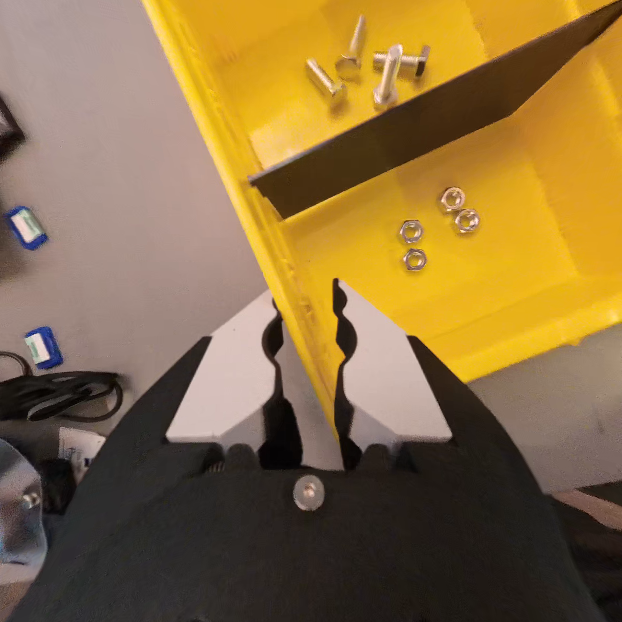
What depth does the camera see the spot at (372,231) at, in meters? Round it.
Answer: Its depth is about 0.20 meters.
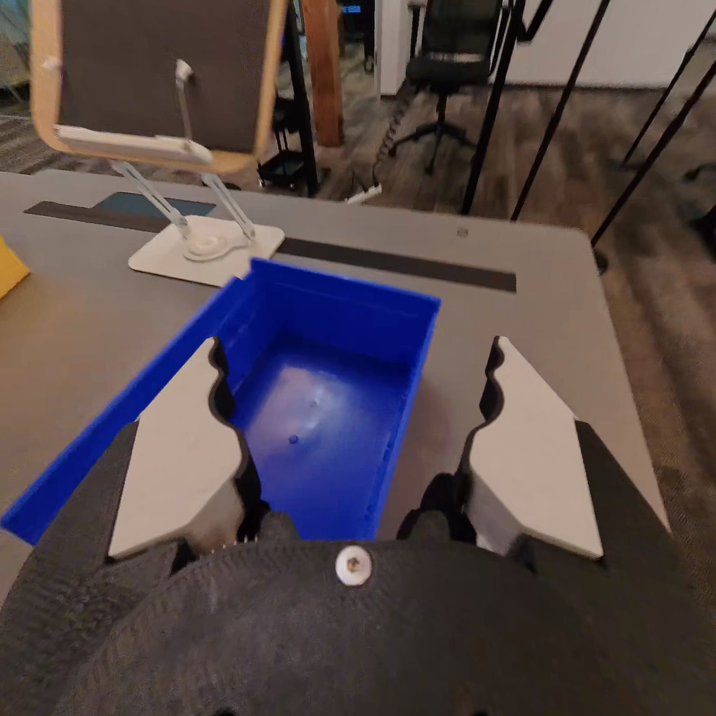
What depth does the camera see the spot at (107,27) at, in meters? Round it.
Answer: Its depth is about 0.35 meters.
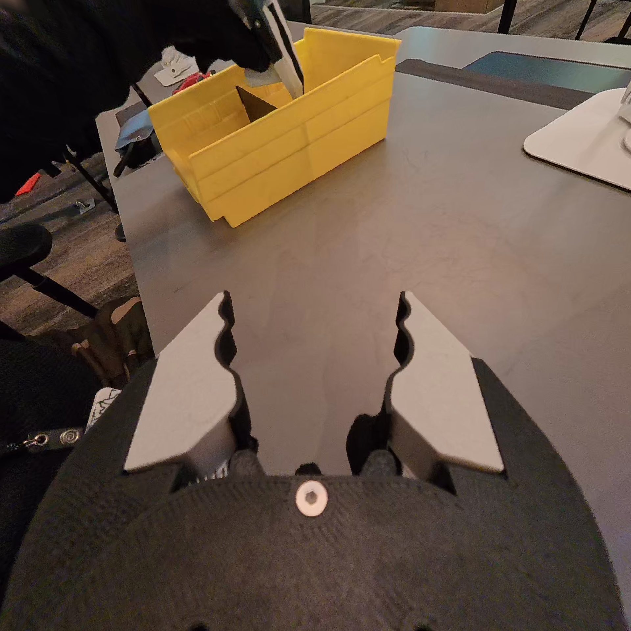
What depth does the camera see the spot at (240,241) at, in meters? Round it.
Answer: Its depth is about 0.34 meters.
